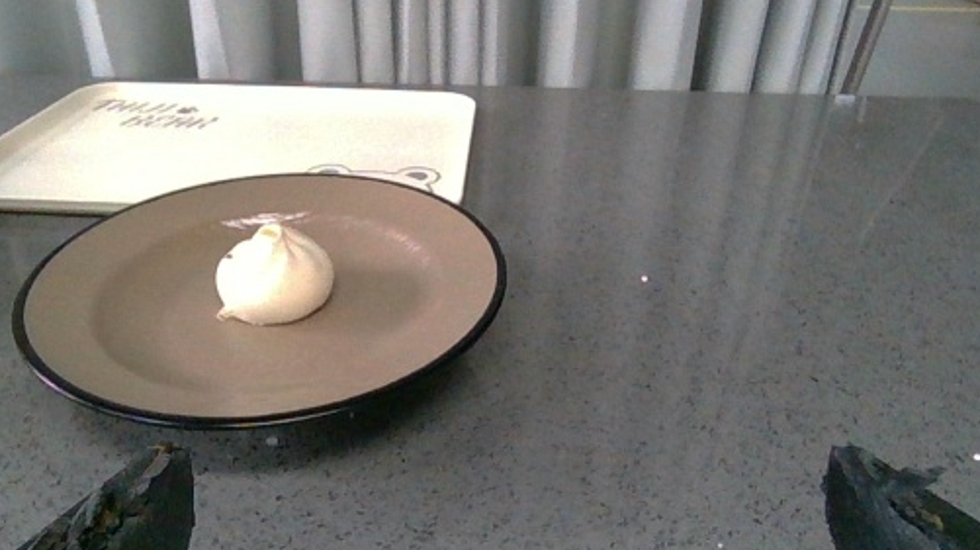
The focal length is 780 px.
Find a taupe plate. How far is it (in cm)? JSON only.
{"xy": [118, 325], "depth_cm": 36.1}
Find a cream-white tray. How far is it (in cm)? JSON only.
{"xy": [112, 145], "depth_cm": 64.9}
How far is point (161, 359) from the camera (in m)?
0.349
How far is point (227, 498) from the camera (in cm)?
31.0
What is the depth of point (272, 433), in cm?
34.4
